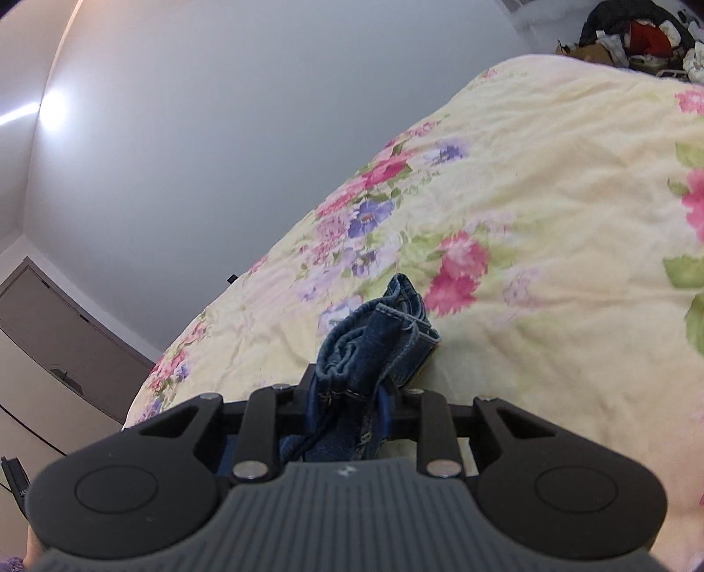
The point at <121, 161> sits 168.6 cm from the camera.
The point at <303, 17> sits 121.5 cm from the camera.
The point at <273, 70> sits 140.5 cm from the camera.
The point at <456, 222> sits 37.2 cm from the camera.
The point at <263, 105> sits 153.0 cm from the camera.
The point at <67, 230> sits 198.2 cm from the camera.
